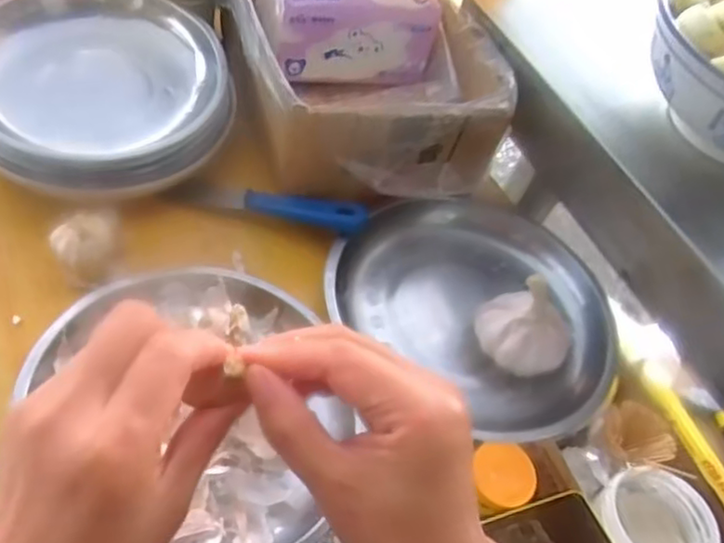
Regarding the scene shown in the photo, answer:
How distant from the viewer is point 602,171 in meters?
0.417

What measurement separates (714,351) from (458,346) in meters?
0.137

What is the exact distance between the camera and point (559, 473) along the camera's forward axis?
2.785ft

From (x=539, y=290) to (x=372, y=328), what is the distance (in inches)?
4.00

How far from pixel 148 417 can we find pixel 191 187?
0.277 m

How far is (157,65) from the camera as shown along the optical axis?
18.48 inches

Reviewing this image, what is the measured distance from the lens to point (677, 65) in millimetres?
383

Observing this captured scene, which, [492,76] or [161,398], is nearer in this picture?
[161,398]

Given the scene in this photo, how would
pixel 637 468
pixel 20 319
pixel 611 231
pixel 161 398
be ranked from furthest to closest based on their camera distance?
1. pixel 637 468
2. pixel 611 231
3. pixel 20 319
4. pixel 161 398

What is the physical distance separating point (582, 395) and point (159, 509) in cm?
29.5

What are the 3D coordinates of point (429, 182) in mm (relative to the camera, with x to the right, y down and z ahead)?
(45, -61, 467)

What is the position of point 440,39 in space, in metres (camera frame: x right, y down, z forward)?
(0.055, -0.170, 0.504)

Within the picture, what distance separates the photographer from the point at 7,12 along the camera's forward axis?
0.424 m

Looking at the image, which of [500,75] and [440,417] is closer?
[440,417]

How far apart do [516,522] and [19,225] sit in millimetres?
722

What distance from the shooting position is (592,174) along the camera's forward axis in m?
0.426

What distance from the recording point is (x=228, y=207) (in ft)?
1.472

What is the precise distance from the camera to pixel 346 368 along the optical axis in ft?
0.766

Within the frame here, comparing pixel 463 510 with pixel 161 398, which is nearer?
pixel 161 398

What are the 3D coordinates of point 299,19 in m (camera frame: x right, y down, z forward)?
(-0.044, -0.172, 0.454)

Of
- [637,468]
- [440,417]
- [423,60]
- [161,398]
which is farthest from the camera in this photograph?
[637,468]

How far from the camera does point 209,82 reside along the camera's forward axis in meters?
0.459

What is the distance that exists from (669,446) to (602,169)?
574mm
